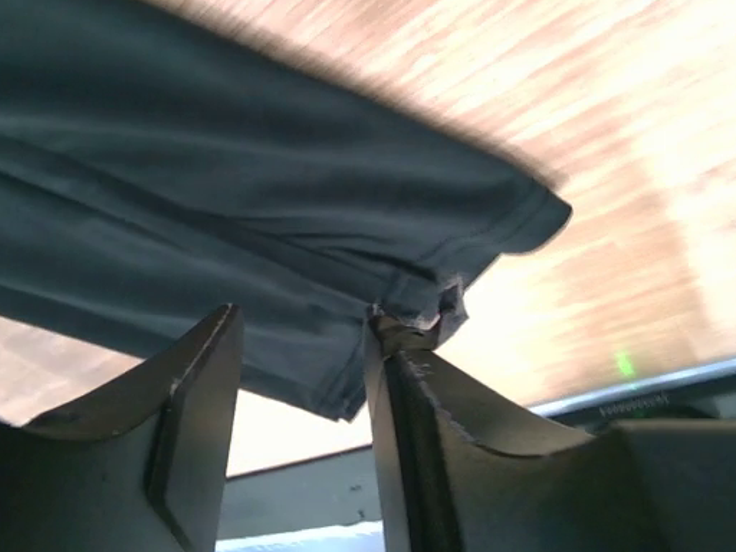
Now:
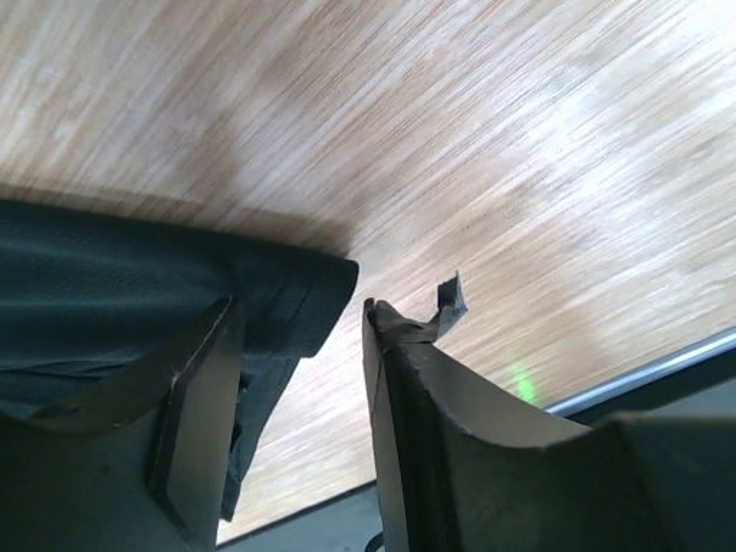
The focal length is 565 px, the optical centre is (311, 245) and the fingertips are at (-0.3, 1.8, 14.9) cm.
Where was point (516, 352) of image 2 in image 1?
[646, 316]
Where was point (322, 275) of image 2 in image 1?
[541, 210]
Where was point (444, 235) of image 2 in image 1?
[639, 197]
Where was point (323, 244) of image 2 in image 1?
[549, 185]
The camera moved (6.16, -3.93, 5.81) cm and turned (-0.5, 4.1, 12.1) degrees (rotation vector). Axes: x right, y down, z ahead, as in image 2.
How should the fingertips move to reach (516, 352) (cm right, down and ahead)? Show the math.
Same point in image 1: (646, 316)
Lens distortion: small
Corrected for the turn = (646, 316) rotated by (0.5, -4.1, -12.1) degrees = (600, 244)
Parallax in y = 244 - 352 = -108 px
Pixels from centre = 244 - 245 = -1 px
Depth = (focal length * move down - pixels from centre * move ahead) / parallax = (565 * (-3.93) - (-1) * 5.81) / (-108) = (-2220.45 - (-5.81)) / (-108) = -2214.64 / (-108) = 20.5 cm
Right of the camera = (x - centre x) * depth / focal length = (516 - 311) * 20.5 / 565 = 7.4 cm
Down from the camera = (y - centre y) * depth / focal length = (352 - 245) * 20.5 / 565 = 3.9 cm
From the fingertips = (right, down, depth) - fingertips = (7.4, 3.9, 20.5) - (-0.3, 1.8, 14.9) = (7.7, 2.1, 5.6) cm
If I closed now, would that point be between the fingertips? no
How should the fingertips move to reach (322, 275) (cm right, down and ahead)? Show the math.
Same point in image 1: (541, 210)
Lens distortion: small
Corrected for the turn = (541, 210) rotated by (0.5, -4.1, -12.1) degrees = (483, 164)
Parallax in x = 483 - 322 = 161 px
Pixels from centre = 483 - 311 = 172 px
Depth = (focal length * move right - pixels from centre * move ahead) / parallax = (565 * 6.16 - 172 * 5.81) / 161 = (3480.4 - 999.32) / 161 = 2481.08 / 161 = 15.4 cm
Right of the camera = (x - centre x) * depth / focal length = (322 - 311) * 15.4 / 565 = 0.3 cm
Down from the camera = (y - centre y) * depth / focal length = (275 - 245) * 15.4 / 565 = 0.8 cm
From the fingertips = (right, down, depth) - fingertips = (0.3, 0.8, 15.4) - (-0.3, 1.8, 14.9) = (0.6, -1.0, 0.5) cm
If I closed now, would that point be between the fingertips? maybe
